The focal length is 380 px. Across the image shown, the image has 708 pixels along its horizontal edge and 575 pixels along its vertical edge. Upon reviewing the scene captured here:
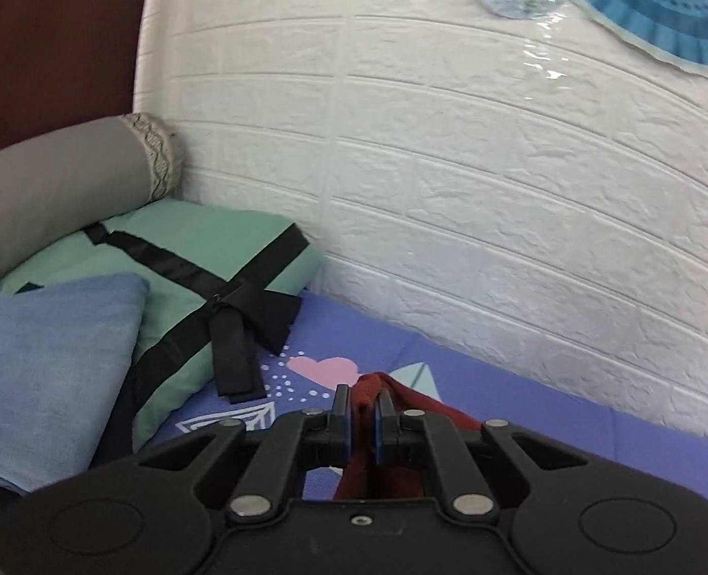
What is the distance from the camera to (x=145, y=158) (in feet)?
1.422

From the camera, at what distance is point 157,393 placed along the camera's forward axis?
0.830 feet

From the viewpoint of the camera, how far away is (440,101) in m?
0.336

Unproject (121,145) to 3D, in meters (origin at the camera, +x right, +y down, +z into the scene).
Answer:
(-0.312, -0.193, 0.408)

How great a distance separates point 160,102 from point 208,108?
0.124 metres

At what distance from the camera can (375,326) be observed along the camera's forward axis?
41.5cm

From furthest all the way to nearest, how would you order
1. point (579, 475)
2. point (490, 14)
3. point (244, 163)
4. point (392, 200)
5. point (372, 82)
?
point (244, 163), point (392, 200), point (372, 82), point (490, 14), point (579, 475)

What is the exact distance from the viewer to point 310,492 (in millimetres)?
230

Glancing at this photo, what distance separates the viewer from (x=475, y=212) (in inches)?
14.51

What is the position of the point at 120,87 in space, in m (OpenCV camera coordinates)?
(-0.383, -0.331, 0.463)

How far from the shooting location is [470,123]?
0.333 metres

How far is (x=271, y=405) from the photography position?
0.976 feet

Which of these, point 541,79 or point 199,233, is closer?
point 541,79

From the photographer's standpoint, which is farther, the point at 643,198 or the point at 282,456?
the point at 643,198

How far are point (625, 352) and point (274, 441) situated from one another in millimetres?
412

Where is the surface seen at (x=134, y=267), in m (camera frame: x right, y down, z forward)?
(-0.211, -0.021, 0.318)

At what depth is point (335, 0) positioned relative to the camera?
0.325m

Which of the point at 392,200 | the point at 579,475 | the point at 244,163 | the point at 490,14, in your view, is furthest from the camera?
the point at 244,163

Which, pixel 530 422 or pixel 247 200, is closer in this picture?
pixel 530 422

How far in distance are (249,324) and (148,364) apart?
0.097 meters

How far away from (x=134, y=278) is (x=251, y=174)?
25.4cm

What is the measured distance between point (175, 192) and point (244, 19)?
0.302 m

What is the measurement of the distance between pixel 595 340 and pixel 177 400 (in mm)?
419
